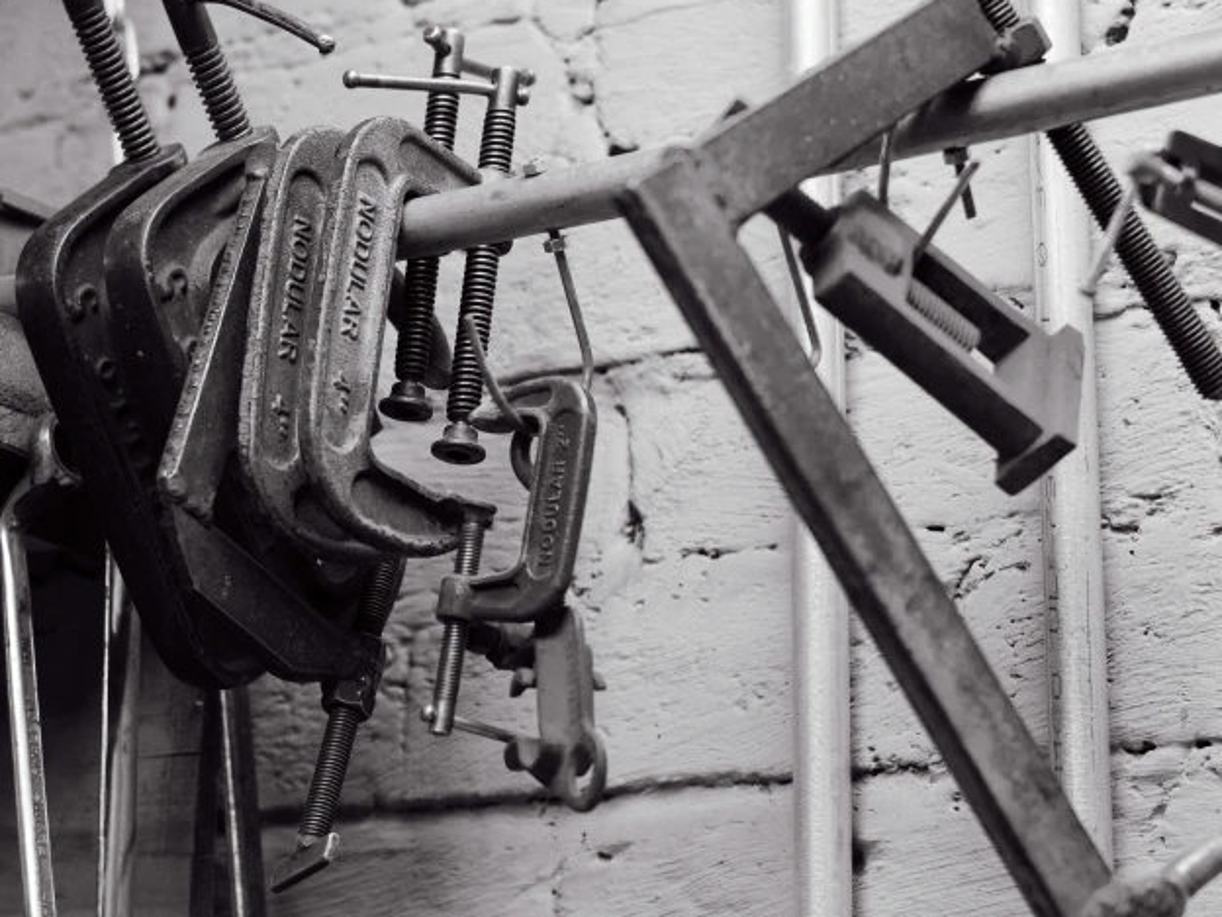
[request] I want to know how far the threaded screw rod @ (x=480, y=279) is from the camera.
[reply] About 5 feet from the camera.
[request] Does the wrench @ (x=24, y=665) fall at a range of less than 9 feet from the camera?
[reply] yep
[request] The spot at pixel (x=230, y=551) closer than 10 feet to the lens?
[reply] yep
